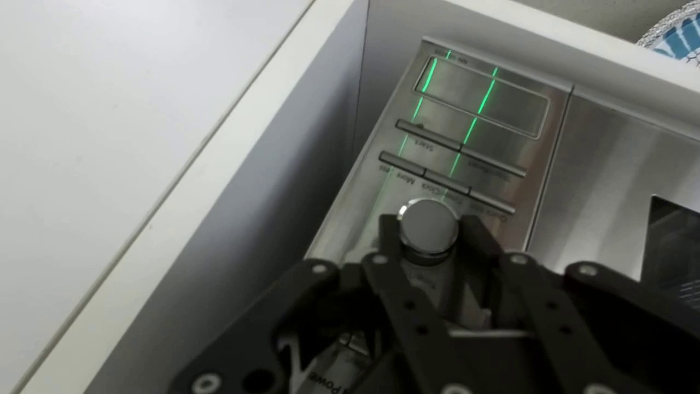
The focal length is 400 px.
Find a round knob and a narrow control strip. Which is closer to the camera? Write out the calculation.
Round knob: at (429, 222), depth: about 17.2 cm
Narrow control strip: at (404, 125), depth: about 21.0 cm
Compare the depths: 17.2 < 21.0
Closer to the camera: round knob
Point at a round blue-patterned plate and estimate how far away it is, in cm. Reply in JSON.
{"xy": [671, 39], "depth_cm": 58.8}
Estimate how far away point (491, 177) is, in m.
0.20
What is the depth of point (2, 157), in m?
0.17
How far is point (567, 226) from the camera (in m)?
0.19
